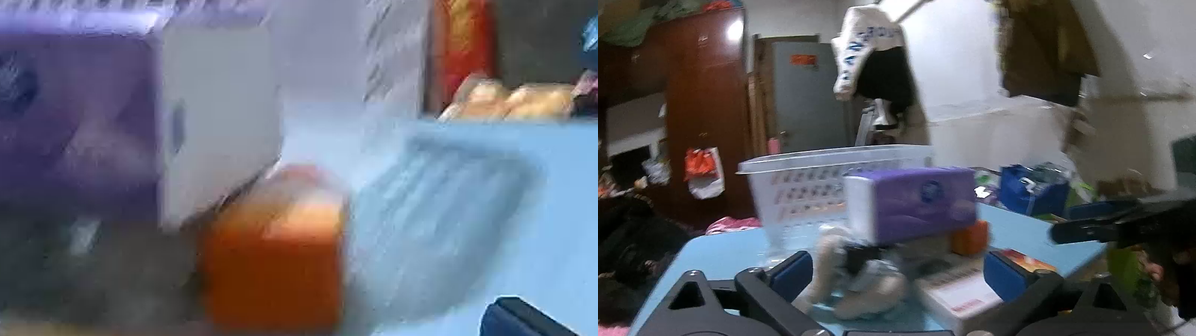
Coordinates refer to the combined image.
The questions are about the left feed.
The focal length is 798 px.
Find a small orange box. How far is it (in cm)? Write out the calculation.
Position in the image: (275, 261)
Edge pixels: (197, 251), (345, 251)
Apparent size = 345 - 197 = 148 px
Actual size ≈ 4.8 cm
Depth = focal length * actual size / apparent size = 798 * 4.8 / 148 = 25.9 cm
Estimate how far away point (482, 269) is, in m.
0.29
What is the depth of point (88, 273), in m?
0.28
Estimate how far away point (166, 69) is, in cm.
22.6
